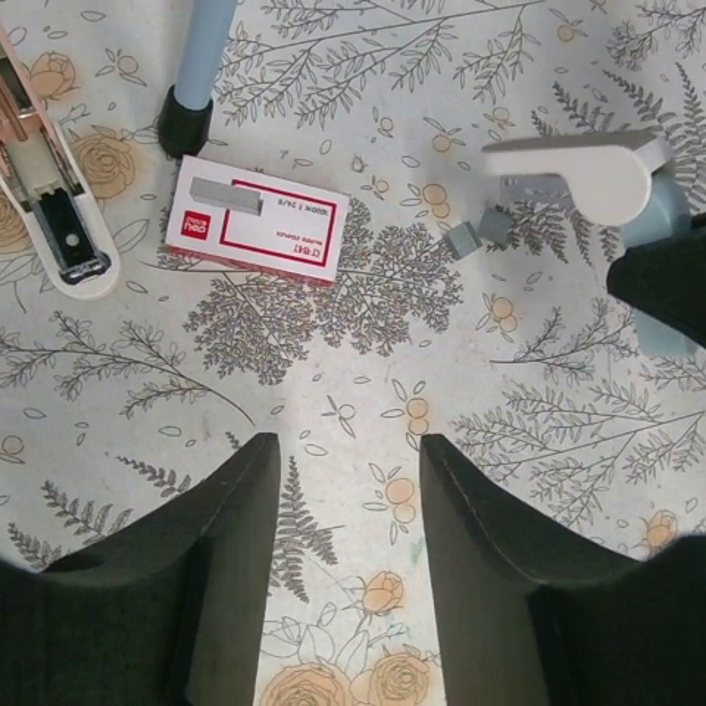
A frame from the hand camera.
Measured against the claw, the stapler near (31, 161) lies left.
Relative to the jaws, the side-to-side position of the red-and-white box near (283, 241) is 3 centimeters to the left.
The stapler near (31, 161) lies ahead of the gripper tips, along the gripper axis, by 12 centimeters.
